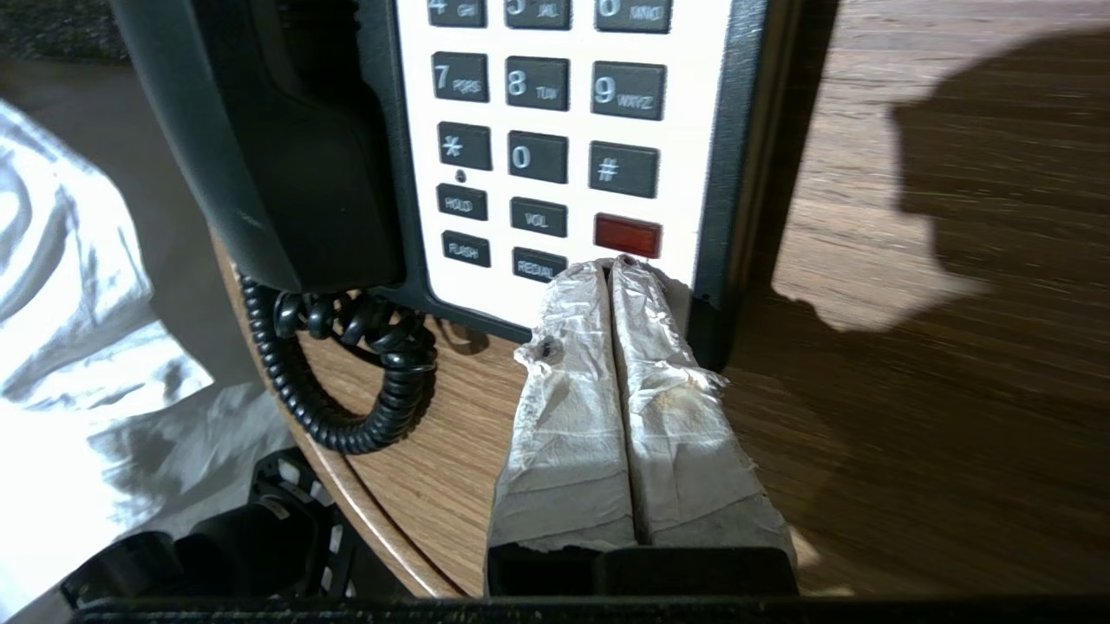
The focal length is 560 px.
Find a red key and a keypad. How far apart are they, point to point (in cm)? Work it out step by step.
Red key: at (627, 234), depth ≈ 11.9 cm
Keypad: at (545, 146), depth ≈ 11.9 cm
Difference across the image ≈ 2.6 cm
Depth difference = 11.9 - 11.9 = 0.0 cm
Distance = √(difference across the image² + depth difference²) = √(2.6² + 0.0²) = 2.6 cm
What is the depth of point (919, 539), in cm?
14.2
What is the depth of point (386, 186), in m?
0.15
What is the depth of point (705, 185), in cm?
10.6
